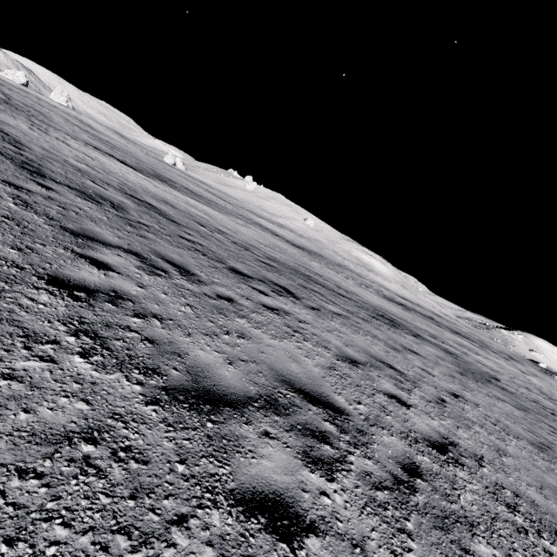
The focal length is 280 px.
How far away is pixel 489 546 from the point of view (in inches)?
114

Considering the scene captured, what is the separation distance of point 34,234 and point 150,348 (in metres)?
2.84

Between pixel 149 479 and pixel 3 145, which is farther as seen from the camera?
pixel 3 145

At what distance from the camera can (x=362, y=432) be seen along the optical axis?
3723 millimetres

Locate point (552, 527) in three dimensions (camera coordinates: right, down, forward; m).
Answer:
(3.82, 3.48, 3.89)

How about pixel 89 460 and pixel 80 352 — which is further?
pixel 80 352

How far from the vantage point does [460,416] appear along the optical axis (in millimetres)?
6395

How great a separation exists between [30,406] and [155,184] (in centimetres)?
2059

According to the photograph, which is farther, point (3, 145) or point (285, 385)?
point (3, 145)

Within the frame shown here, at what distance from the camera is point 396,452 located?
3.67 m

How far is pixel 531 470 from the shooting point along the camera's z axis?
18.1 feet

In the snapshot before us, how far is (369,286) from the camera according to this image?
112 feet

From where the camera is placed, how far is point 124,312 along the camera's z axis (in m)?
3.48

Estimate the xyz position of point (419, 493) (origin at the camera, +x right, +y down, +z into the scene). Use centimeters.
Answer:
(158, 242, 313)

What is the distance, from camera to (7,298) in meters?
2.67

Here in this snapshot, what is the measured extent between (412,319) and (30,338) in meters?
24.1

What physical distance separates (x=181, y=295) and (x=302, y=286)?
7.27m

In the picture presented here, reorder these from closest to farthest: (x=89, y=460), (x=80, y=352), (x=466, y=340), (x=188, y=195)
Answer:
(x=89, y=460)
(x=80, y=352)
(x=188, y=195)
(x=466, y=340)

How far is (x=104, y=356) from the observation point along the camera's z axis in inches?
104

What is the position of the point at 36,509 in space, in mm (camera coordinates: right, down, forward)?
(-1232, 1179, 1421)

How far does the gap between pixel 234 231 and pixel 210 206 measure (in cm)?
1009

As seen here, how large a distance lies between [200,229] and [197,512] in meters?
11.3

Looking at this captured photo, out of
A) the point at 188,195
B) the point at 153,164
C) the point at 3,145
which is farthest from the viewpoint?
the point at 153,164
